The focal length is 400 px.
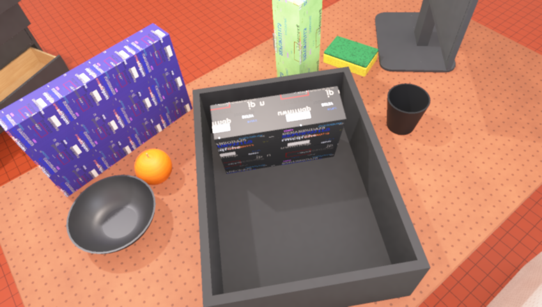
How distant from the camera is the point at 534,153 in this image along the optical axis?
2.490ft

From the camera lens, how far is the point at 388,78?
0.901 metres

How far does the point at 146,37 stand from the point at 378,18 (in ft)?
1.969

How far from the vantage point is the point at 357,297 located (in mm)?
579

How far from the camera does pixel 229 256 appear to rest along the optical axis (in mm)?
668

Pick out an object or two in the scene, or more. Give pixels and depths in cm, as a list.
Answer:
- sponge (350, 55): 90.8 cm
- monitor (416, 39): 95.5 cm
- cup (406, 102): 80.7 cm
- box (278, 129): 62.8 cm

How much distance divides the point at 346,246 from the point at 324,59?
0.464 meters

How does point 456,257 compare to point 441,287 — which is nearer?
point 456,257

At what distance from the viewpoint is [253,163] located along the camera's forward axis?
74.1 centimetres

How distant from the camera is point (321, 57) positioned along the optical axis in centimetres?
95.8

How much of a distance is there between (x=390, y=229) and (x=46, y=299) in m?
0.564

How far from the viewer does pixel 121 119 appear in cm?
75.2

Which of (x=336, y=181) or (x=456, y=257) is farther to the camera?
(x=336, y=181)

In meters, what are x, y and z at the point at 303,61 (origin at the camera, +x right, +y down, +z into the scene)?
(0.068, -0.192, 0.825)

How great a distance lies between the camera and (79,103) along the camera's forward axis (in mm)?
666

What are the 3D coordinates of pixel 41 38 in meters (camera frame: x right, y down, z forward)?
(-1.322, -0.662, 2.290)

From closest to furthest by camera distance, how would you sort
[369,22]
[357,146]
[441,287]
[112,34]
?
[357,146] < [369,22] < [441,287] < [112,34]

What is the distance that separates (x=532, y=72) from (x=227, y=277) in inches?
31.33
